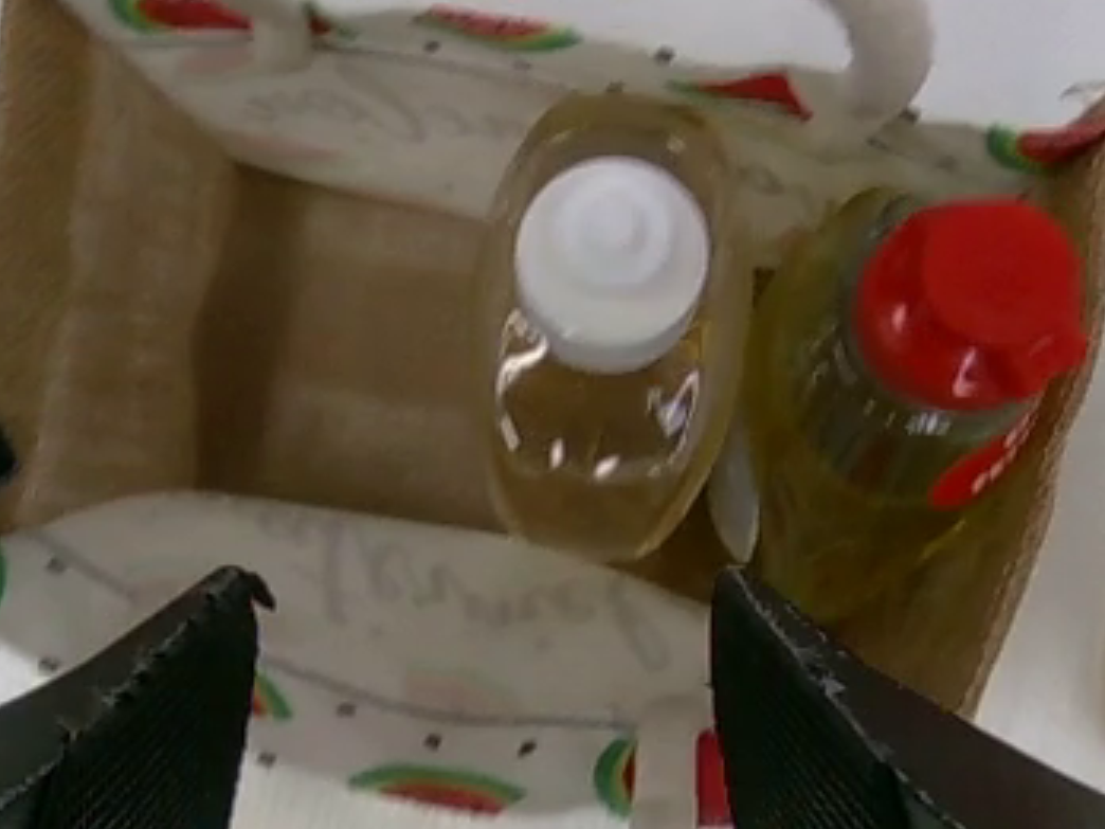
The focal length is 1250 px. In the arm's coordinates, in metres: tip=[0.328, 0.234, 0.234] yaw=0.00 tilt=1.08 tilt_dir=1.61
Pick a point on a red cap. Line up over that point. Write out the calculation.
Red cap: pixel (970, 290)
Where the gripper would land: (524, 629)
Gap right in the picture: about 0.066 m
Gap up in the picture: about 0.041 m
Picture right, in the arm's axes = (cos(yaw), sin(yaw)) = (cos(0.00), sin(0.00)) = (1.000, 0.000)
Picture up, in the arm's axes = (-sin(yaw), cos(yaw)) = (0.000, 1.000)
Move = gap right * picture right + gap up * picture up = 0.066 * (1.000, 0.000) + 0.041 * (0.000, 1.000) = (0.066, 0.041) m
Goal = tip + move = (0.328, 0.234) + (0.066, 0.041) = (0.394, 0.275) m
Length of the move = sqrt(0.066^2 + 0.041^2) = 0.078 m
Lined up before the move (within 0.02 m)? 0.078 >= 0.02, so no
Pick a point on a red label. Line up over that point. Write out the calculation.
Red label: pixel (985, 465)
Where the gripper would land: (524, 629)
Gap right in the picture: about 0.080 m
Gap up in the picture: about 0.024 m
Picture right, in the arm's axes = (cos(yaw), sin(yaw)) = (cos(0.00), sin(0.00)) = (1.000, 0.000)
Picture up, in the arm's axes = (-sin(yaw), cos(yaw)) = (0.000, 1.000)
Move = gap right * picture right + gap up * picture up = 0.080 * (1.000, 0.000) + 0.024 * (0.000, 1.000) = (0.080, 0.024) m
Goal = tip + move = (0.328, 0.234) + (0.080, 0.024) = (0.408, 0.258) m
Length of the move = sqrt(0.080^2 + 0.024^2) = 0.084 m
Lined up before the move (within 0.02 m)? 0.084 >= 0.02, so no
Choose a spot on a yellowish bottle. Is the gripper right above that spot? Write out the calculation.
Yellowish bottle: pixel (617, 284)
Where the gripper would land: (524, 629)
Gap right in the picture: about 0.019 m
Gap up in the picture: about 0.049 m
Picture right, in the arm's axes = (cos(yaw), sin(yaw)) = (cos(0.00), sin(0.00)) = (1.000, 0.000)
Picture up, in the arm's axes = (-sin(yaw), cos(yaw)) = (0.000, 1.000)
Move = gap right * picture right + gap up * picture up = 0.019 * (1.000, 0.000) + 0.049 * (0.000, 1.000) = (0.019, 0.049) m
Goal = tip + move = (0.328, 0.234) + (0.019, 0.049) = (0.347, 0.283) m
Length of the move = sqrt(0.019^2 + 0.049^2) = 0.053 m
Lined up (within 0.02 m)? 0.053 >= 0.02, so no
